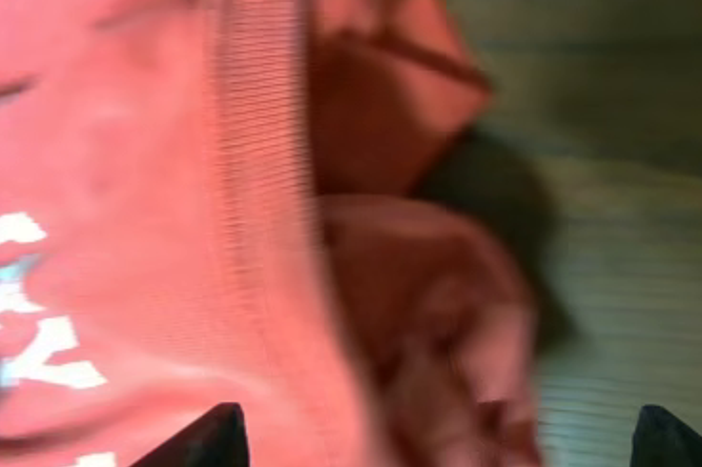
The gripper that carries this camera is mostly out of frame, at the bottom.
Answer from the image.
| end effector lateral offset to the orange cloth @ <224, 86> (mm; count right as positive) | -47 |
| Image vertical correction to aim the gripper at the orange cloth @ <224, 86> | up |
